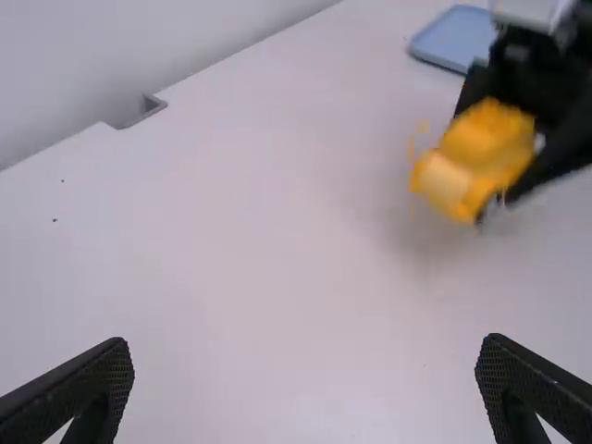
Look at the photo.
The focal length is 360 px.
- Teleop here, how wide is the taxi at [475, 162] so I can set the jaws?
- 5.6 cm
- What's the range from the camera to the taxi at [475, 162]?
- 22.6 cm
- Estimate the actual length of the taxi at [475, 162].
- 9.0 cm
